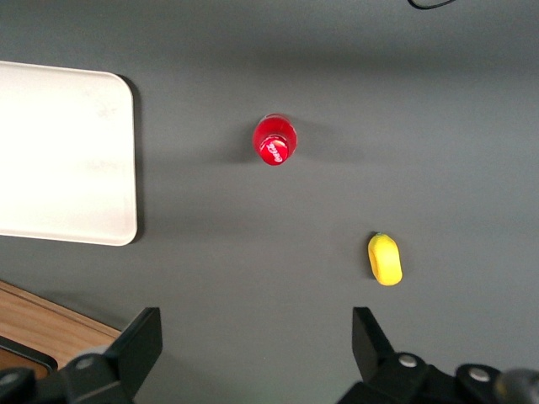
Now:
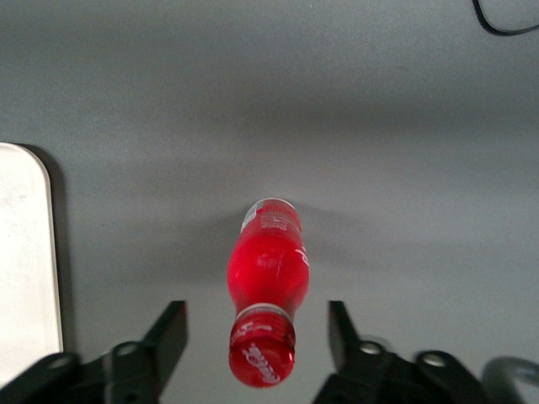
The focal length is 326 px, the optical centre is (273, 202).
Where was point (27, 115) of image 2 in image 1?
[119, 55]
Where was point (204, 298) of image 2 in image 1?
[230, 180]
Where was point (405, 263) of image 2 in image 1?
[359, 158]
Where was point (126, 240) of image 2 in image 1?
[180, 140]
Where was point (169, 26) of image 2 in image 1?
out of view
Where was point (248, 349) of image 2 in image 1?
[269, 145]
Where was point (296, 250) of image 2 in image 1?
[290, 124]
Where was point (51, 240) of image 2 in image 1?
[132, 139]
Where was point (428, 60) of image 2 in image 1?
[375, 23]
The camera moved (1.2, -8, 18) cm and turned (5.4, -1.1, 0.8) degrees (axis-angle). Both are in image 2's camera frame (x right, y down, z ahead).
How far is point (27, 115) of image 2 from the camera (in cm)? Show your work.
In image 1: (119, 55)
Lens distortion: small
Corrected for the turn = (119, 55) rotated by (-5.4, 1.1, -0.8) degrees = (130, 94)
Parallax in x = 130 − 27 = 103 px
Pixels from centre = 130 − 273 = -143 px
Depth = (focal length × move right − pixels from centre × move ahead) / parallax = (326 × 1.2 − (-143) × 18) / 103 = (391.2 − (-2574)) / 103 = 2965.2 / 103 = 28.8 cm
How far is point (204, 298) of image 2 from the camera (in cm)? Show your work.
In image 1: (230, 180)
Lens distortion: small
Corrected for the turn = (230, 180) rotated by (-5.4, 1.1, -0.8) degrees = (236, 211)
Parallax in y = 211 − 298 = -87 px
Pixels from centre = 211 − 202 = 9 px
Depth = (focal length × move down − pixels from centre × move ahead) / parallax = (326 × (-8) − 9 × 18) / (-87) = (-2608 − 162) / (-87) = -2770 / (-87) = 31.8 cm
